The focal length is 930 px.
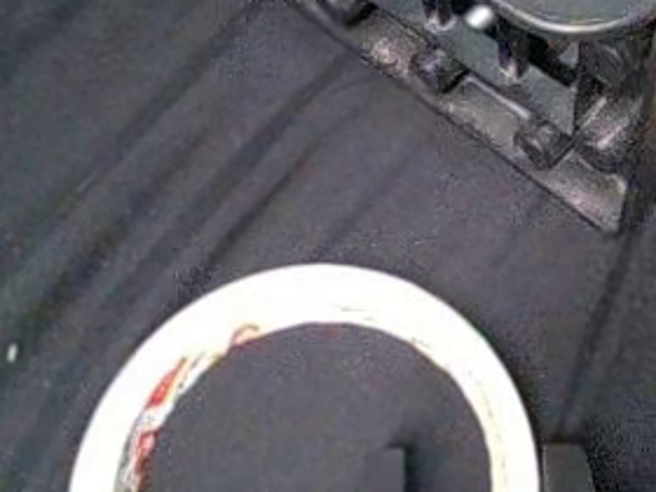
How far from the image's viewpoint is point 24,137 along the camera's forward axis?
24.7 cm

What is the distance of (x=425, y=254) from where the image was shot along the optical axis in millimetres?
208

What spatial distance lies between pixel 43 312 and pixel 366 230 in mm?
77

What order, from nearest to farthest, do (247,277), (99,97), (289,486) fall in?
(289,486)
(247,277)
(99,97)

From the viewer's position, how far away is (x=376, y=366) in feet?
0.66

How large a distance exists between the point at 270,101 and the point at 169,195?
0.113 ft

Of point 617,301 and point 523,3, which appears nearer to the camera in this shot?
point 523,3

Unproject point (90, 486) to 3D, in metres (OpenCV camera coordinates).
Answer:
(-0.047, 0.048, 0.195)

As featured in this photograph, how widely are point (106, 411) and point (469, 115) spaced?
0.10m

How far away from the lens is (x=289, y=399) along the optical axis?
20.1cm

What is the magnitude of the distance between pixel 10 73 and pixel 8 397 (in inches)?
3.60

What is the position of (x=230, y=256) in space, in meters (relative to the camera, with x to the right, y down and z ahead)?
(-0.022, 0.002, 0.219)

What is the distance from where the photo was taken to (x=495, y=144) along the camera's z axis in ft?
0.69

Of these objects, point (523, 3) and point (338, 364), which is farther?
point (338, 364)

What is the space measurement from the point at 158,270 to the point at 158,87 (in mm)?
53

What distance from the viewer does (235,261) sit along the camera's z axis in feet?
0.72

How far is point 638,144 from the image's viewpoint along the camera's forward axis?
161mm

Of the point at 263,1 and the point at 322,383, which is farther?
the point at 263,1

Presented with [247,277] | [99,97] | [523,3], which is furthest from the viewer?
[99,97]

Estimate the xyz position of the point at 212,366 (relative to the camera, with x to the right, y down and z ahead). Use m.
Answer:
(-0.025, 0.026, 0.208)

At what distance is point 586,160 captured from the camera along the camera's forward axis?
18.7cm

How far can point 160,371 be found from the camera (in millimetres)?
204

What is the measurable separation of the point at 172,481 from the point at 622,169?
113 millimetres
